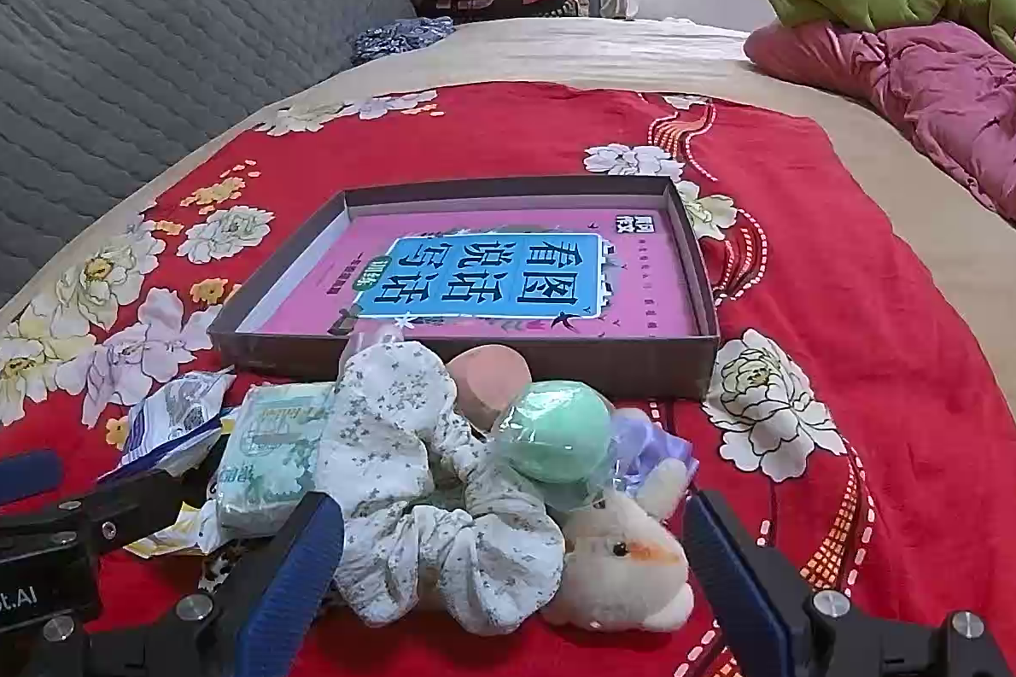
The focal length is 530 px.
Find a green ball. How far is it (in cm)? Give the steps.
Position in the image: (552, 432)
Edges: (553, 381), (553, 482)
Size in pixels = 482 - 381 = 101 px
True size ≈ 3.7 cm
Depth = focal length × true size / size in pixels = 530 × 3.7 / 101 = 19.4 cm
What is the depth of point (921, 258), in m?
0.37
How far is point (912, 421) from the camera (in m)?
0.23
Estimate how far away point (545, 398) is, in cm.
18.7
